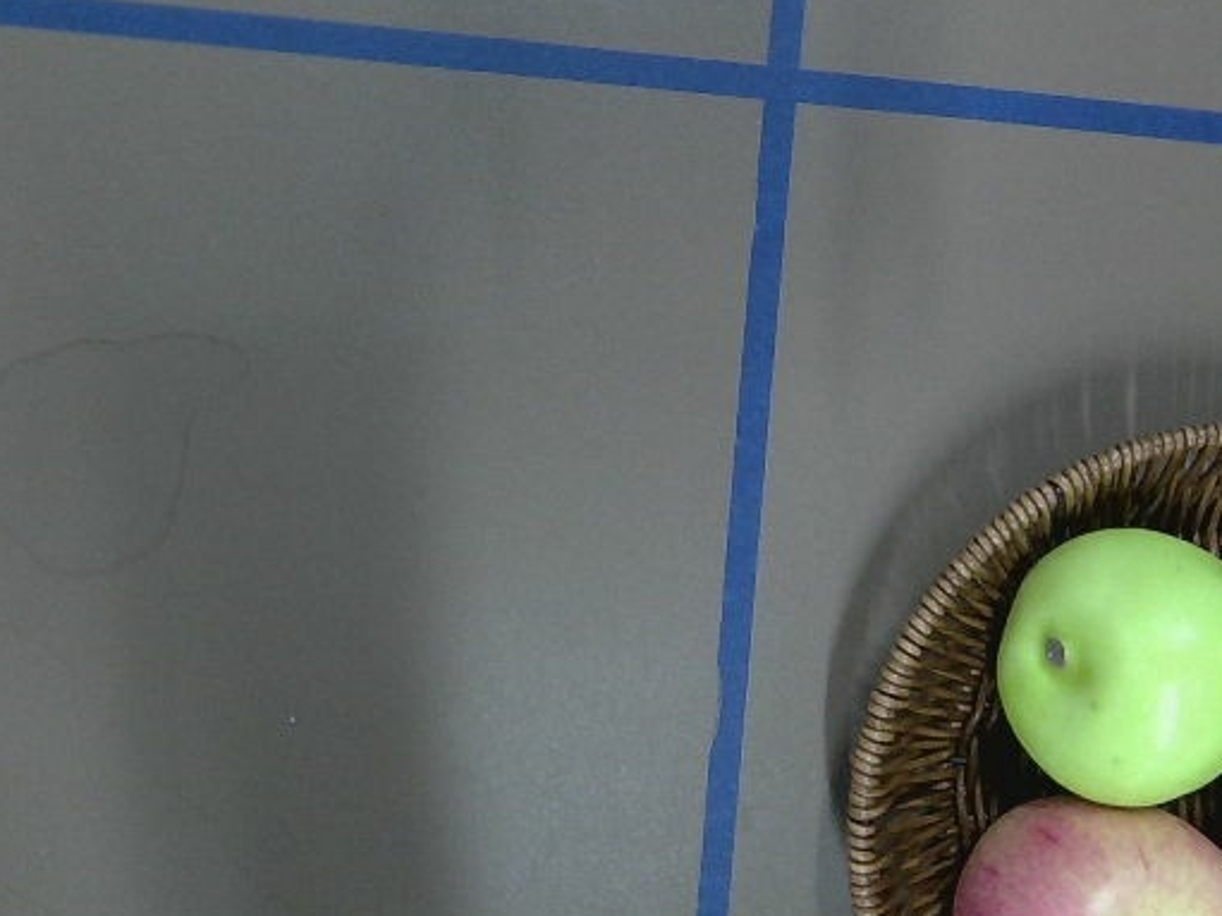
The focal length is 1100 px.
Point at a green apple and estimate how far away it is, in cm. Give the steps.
Pixel: (1139, 642)
Edge pixels: (1137, 529), (1137, 804)
Span in pixels = 804 - 529 = 275 px
Physical span ≈ 7.3 cm
Depth = focal length * physical span / span in pixels = 1100 * 7.3 / 275 = 29.2 cm
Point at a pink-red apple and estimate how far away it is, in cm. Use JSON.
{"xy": [1101, 914], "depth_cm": 28.1}
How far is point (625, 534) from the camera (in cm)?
34.0
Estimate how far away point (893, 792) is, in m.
0.32
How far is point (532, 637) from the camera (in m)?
0.34
